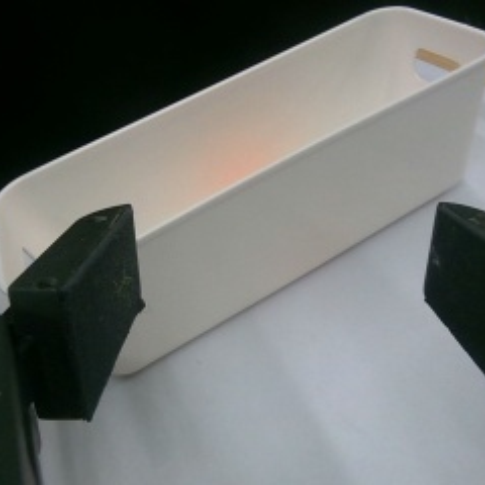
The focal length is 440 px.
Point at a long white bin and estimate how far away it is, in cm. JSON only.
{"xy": [263, 174], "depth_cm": 20.4}
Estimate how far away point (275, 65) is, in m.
0.280
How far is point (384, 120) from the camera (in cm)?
21.9
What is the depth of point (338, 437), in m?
0.209
